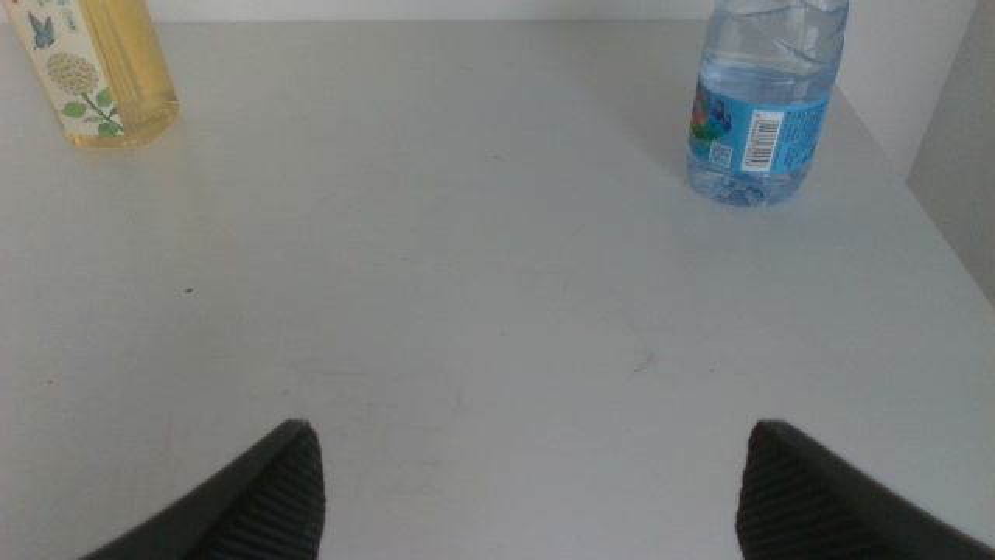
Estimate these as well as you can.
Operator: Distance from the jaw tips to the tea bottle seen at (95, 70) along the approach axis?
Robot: 12.6 in.
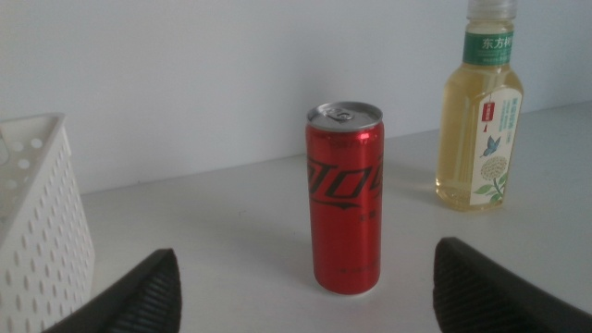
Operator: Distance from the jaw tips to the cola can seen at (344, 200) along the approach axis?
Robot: 6.6 in.
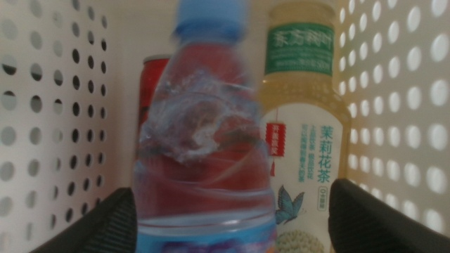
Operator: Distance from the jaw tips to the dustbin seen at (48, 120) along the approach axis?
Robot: 2.6 in.
